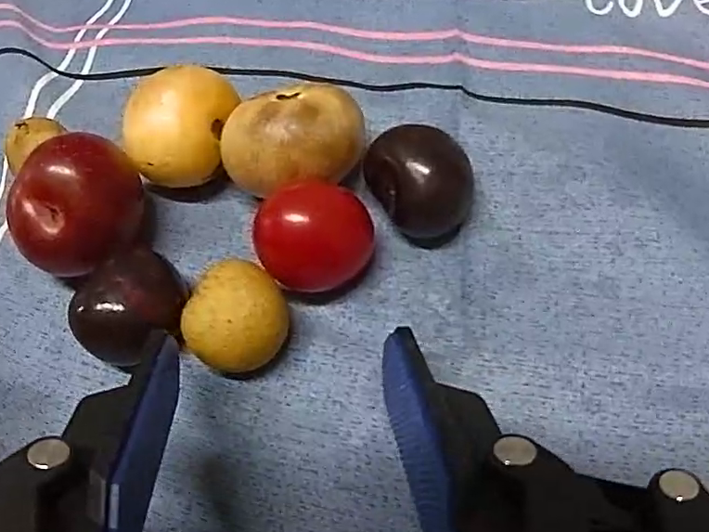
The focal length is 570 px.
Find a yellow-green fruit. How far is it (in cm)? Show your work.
Position in the image: (236, 316)
Opposite edges: (203, 361), (269, 277)
Apparent span = √((269 − 203)² + (361 − 277)²) = 107 px
Physical span ≈ 2.5 cm
Depth = focal length × physical span / apparent span = 570 × 2.5 / 107 = 13.3 cm
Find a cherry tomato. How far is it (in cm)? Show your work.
Position in the image: (314, 227)
Opposite edges: (261, 262), (366, 209)
Apparent span = √((366 − 261)² + (262 − 209)²) = 118 px
Physical span ≈ 2.8 cm
Depth = focal length × physical span / apparent span = 570 × 2.8 / 118 = 13.5 cm
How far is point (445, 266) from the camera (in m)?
0.145
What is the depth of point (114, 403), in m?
0.087
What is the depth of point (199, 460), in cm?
12.3
